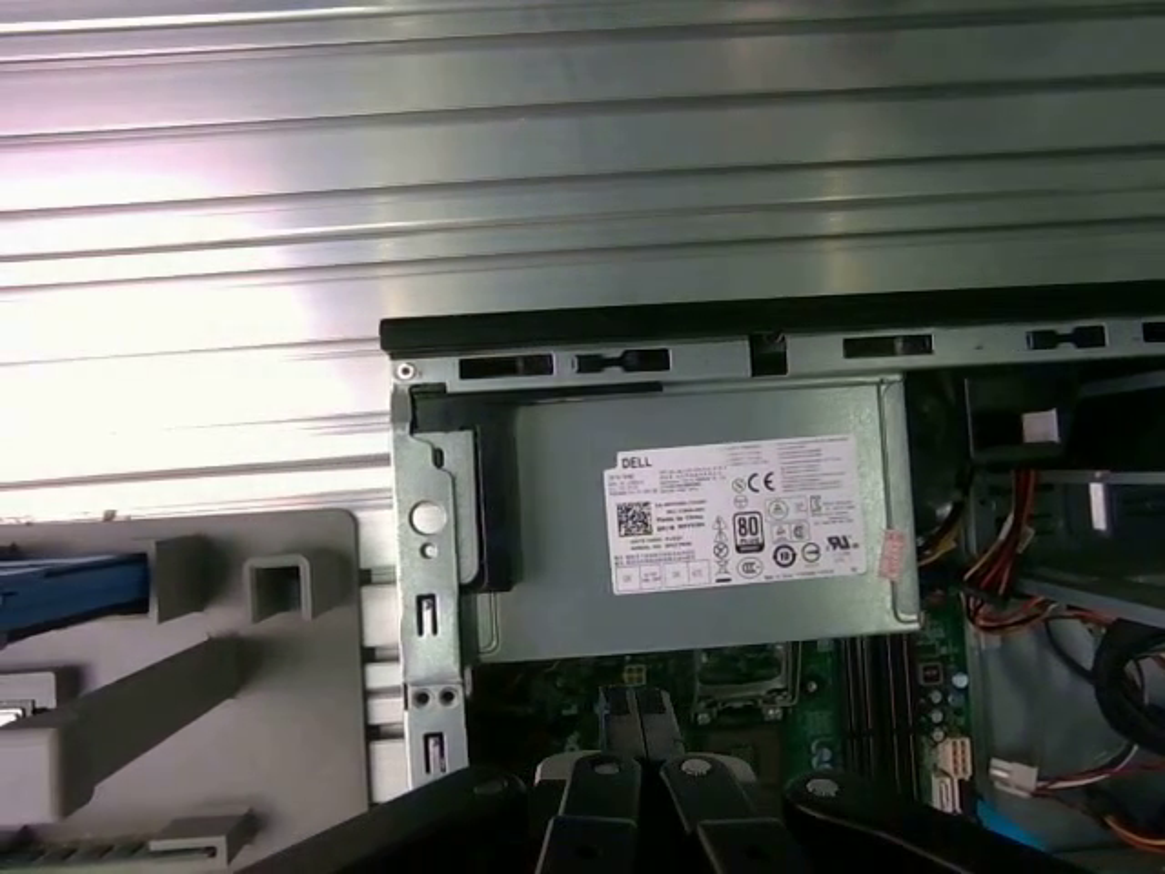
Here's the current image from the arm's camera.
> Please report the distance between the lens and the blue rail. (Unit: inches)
11.0 inches
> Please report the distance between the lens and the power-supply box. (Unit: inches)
8.5 inches
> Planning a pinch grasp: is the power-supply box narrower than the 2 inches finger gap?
no
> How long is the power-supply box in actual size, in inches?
4.7 inches
